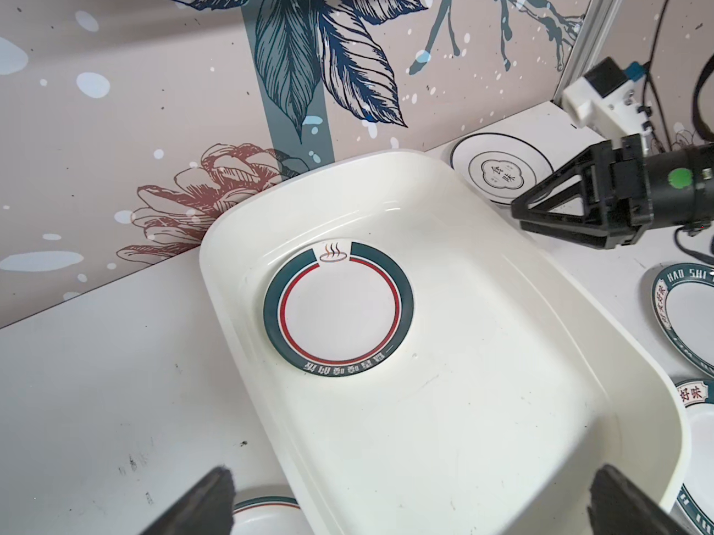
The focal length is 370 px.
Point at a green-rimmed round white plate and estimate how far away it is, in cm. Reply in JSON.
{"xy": [338, 302], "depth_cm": 44.5}
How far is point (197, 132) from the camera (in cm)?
42.9
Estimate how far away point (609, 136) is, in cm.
32.3
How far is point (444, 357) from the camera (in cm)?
43.1
